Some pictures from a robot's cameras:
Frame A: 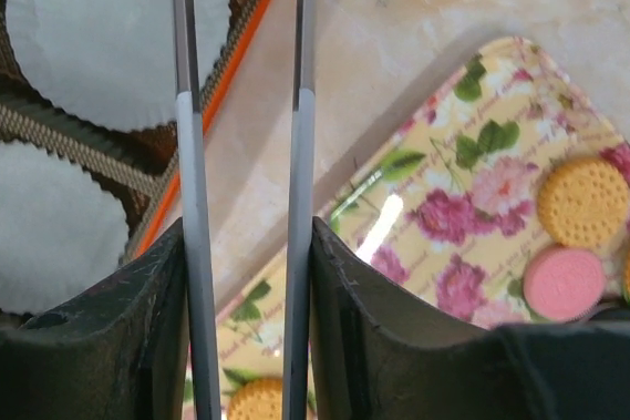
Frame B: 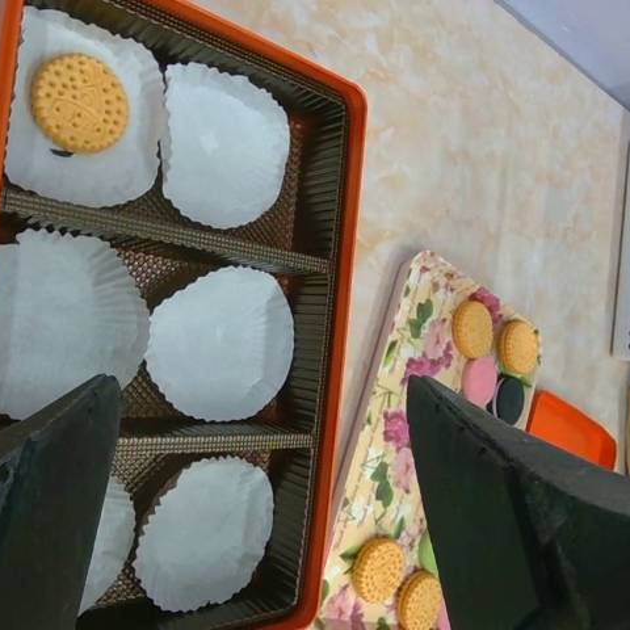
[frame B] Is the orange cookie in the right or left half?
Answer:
left
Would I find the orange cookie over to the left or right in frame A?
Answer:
right
